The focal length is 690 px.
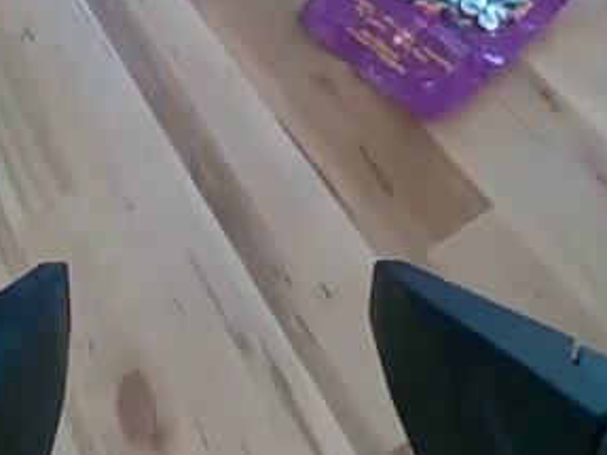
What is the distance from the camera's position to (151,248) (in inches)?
11.32

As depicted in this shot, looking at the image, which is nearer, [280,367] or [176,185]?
[280,367]

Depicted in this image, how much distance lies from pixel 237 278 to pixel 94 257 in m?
0.068

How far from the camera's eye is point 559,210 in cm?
25.4

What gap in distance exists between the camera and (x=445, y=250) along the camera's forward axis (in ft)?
0.848

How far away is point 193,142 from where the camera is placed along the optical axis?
0.299 metres

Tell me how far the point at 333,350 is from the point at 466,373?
6.82 inches

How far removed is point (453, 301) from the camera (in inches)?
3.76

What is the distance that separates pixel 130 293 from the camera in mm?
284

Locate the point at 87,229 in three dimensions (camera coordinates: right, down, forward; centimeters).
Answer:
(-9.7, 0.1, 29.9)

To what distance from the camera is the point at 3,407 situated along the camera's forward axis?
70 mm

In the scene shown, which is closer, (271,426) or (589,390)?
(589,390)

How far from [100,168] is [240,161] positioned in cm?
6.9

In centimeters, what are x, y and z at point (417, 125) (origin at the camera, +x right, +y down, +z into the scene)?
(4.2, -4.0, 27.6)

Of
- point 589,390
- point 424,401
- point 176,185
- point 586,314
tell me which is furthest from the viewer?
point 176,185

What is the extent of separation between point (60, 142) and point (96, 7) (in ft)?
0.259

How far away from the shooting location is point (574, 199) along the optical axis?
0.254m

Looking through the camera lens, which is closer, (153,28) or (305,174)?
(305,174)

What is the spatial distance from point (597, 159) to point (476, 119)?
0.137 feet

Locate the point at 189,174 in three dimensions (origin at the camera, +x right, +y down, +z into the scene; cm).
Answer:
(-5.0, -2.3, 29.4)

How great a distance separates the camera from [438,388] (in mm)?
92

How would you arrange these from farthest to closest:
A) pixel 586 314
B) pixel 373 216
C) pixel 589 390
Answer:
1. pixel 373 216
2. pixel 586 314
3. pixel 589 390
